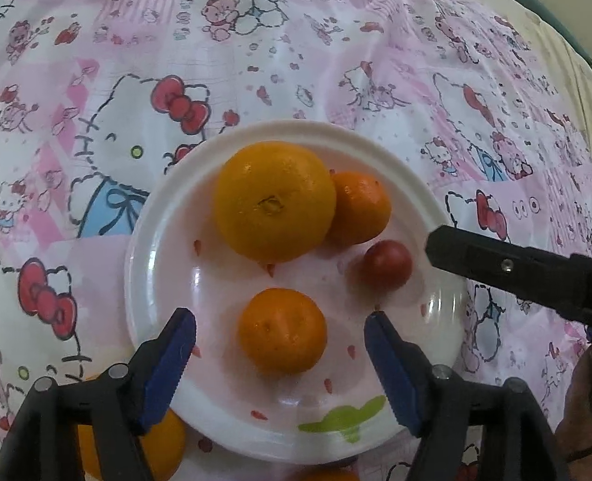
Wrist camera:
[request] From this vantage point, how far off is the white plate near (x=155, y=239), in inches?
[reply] The depth is 5.3 inches.
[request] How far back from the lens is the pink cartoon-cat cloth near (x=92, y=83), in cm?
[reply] 15.4 centimetres or so.
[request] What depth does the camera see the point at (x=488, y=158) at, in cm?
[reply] Close to 23.6 centimetres.
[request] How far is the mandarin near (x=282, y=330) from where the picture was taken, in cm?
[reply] It's about 12.6 centimetres away.
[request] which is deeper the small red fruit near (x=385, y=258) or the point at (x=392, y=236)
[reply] That's the point at (x=392, y=236).
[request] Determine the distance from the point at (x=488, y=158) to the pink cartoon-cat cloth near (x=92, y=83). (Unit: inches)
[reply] It's about 14.5 inches.
